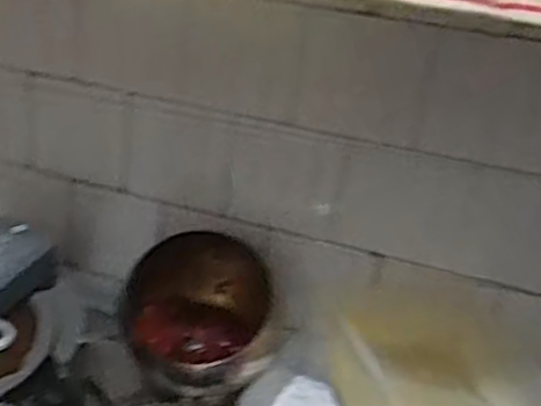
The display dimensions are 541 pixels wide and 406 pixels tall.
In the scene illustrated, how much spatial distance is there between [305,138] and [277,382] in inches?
14.05

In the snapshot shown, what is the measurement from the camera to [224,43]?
100.8 cm

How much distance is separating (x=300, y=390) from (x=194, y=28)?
0.530m

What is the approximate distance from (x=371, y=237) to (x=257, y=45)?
29.6cm

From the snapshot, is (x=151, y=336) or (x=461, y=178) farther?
(x=151, y=336)

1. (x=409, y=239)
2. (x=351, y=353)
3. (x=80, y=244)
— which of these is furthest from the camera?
(x=80, y=244)

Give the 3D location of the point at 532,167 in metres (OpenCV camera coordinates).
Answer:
(0.300, -0.041, 0.954)

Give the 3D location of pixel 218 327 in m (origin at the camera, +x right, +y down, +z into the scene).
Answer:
(-0.077, 0.181, 1.119)

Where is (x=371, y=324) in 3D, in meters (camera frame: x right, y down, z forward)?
(0.137, 0.169, 1.107)

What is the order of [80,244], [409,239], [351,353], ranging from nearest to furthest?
1. [351,353]
2. [409,239]
3. [80,244]

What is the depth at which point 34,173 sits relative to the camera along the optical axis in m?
1.161

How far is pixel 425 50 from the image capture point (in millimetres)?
984

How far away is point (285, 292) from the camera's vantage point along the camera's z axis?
111.3cm

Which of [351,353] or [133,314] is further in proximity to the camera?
[133,314]

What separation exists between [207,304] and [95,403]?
21.0 centimetres

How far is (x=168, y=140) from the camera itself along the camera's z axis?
3.582 ft

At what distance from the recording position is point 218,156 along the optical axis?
3.530 ft

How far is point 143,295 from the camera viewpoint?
1.067 m

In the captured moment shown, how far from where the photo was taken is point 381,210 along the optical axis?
1042 millimetres

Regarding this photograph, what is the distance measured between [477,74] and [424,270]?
0.871ft

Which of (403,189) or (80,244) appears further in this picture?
(80,244)

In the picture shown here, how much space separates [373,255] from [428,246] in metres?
0.074

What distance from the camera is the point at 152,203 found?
113.1 centimetres
